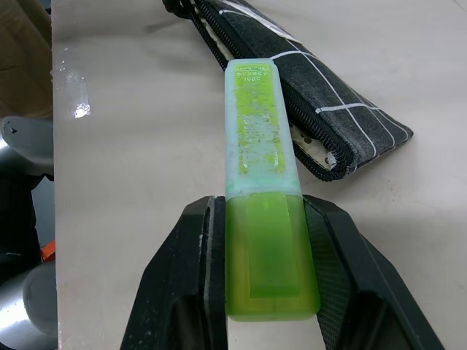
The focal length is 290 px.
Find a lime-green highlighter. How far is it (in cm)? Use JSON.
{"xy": [271, 277], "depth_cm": 7.2}
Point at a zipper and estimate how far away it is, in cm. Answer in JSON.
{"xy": [297, 107], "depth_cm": 15.0}
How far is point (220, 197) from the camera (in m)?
0.089
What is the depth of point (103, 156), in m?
0.226
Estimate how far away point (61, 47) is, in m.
0.283
